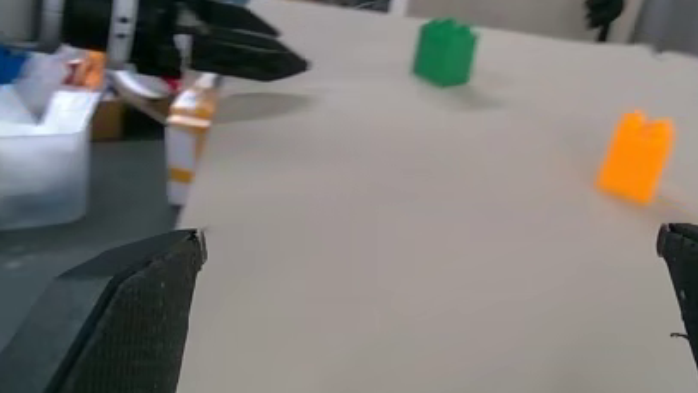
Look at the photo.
The orange-yellow cube at pixel (642, 145) — real length?
A: 0.04 m B: 0.07 m
A
Width of the green cube at pixel (446, 42) greater than 0.03 m?
A: Yes B: No
A
Measured side to side, is the orange-yellow cube at pixel (642, 145) larger than 0.05 m?
A: No B: Yes
A
